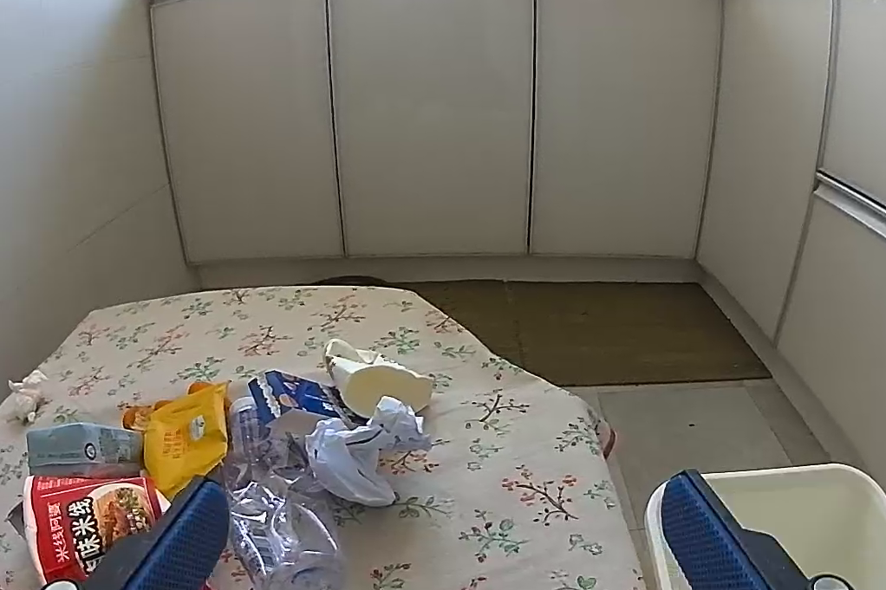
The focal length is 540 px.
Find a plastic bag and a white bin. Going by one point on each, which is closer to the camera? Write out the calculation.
Plastic bag: pixel (342, 457), depth ~ 31.9 cm
White bin: pixel (834, 519), depth ~ 35.2 cm
Compare the depths: 31.9 < 35.2
Closer: plastic bag
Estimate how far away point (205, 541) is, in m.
0.10
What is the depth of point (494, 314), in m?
1.10
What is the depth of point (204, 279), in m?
1.23
